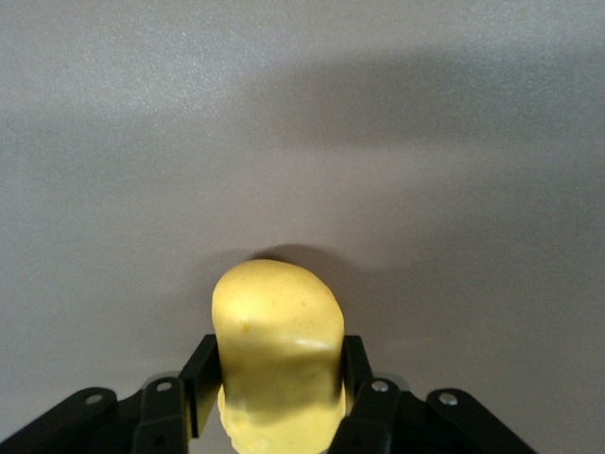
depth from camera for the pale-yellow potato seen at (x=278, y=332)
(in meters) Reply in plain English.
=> The pale-yellow potato seen at (x=278, y=332) appears at a camera distance of 0.129 meters.
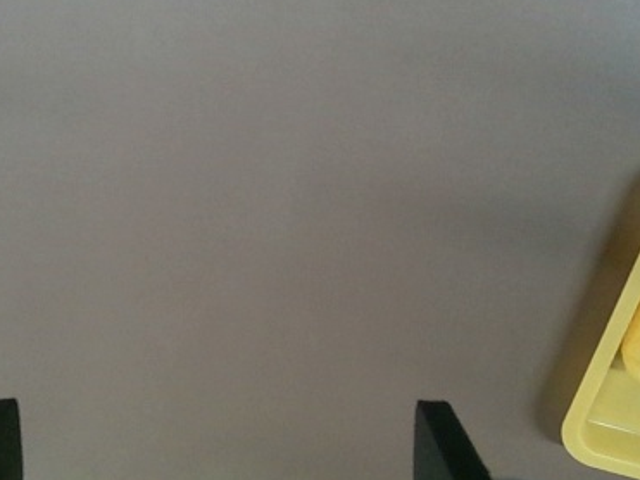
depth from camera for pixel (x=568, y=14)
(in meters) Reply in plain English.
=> Pixel (x=568, y=14) appears at a camera distance of 0.463 meters.
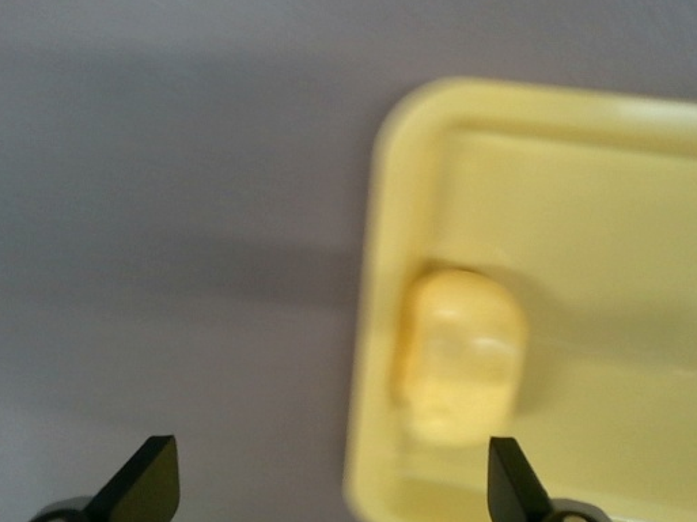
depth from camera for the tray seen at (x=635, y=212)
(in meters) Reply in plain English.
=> The tray seen at (x=635, y=212) appears at a camera distance of 0.243 meters.
